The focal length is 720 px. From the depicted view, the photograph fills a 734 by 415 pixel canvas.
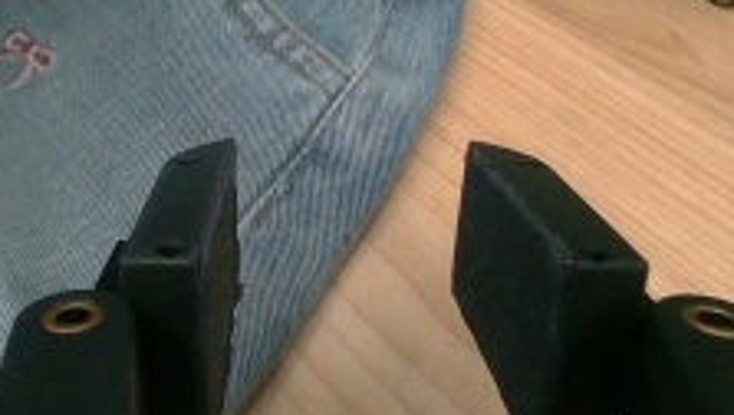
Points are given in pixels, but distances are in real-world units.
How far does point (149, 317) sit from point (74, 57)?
0.370 ft

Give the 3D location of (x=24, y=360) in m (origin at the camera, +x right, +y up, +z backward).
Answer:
(-0.031, -0.014, -0.062)

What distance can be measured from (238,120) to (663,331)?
11.2 cm

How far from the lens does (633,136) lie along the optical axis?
0.19 meters

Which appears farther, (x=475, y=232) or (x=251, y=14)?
(x=251, y=14)

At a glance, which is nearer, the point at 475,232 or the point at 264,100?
the point at 475,232

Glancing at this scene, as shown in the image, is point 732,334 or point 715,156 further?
point 715,156

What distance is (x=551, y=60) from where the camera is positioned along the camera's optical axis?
7.86 inches

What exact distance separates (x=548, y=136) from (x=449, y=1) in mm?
45

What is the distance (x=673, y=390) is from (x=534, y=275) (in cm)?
1.8

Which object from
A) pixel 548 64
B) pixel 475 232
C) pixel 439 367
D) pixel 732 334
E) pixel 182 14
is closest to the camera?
pixel 732 334

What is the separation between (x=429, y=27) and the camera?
0.19 m

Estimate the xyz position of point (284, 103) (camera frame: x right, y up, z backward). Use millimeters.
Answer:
(-20, 25, -168)

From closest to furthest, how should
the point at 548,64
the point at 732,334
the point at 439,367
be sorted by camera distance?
the point at 732,334 → the point at 439,367 → the point at 548,64

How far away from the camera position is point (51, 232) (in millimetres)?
134

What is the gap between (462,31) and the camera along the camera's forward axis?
0.658ft

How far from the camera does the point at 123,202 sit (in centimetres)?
14.3

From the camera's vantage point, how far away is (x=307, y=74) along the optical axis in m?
0.17

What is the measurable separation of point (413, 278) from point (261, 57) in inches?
2.52

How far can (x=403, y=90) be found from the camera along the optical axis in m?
0.18

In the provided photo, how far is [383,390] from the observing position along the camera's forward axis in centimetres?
14.8

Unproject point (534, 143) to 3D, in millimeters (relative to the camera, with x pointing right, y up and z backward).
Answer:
(41, 16, -185)
